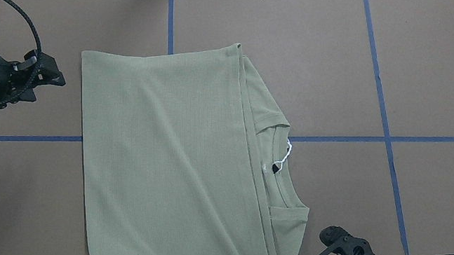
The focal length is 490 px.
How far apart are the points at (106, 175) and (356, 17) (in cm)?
60.4
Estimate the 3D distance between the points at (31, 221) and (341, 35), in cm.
69.7
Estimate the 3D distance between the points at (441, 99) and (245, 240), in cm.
47.7
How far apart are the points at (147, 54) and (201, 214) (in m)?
0.349
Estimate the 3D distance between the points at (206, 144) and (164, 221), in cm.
16.7
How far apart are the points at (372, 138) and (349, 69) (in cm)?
15.6
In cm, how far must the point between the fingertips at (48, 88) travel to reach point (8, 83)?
13.2
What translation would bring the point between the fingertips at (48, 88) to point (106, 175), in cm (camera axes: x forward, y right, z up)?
8.9, 7.7, -13.2
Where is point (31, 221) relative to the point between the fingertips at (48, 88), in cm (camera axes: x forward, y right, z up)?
7.5, -4.8, -21.2
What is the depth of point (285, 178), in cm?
86.8
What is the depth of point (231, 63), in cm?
93.6
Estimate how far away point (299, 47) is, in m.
0.977
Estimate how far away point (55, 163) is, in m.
0.885
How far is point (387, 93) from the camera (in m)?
0.937
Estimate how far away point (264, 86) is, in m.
0.931
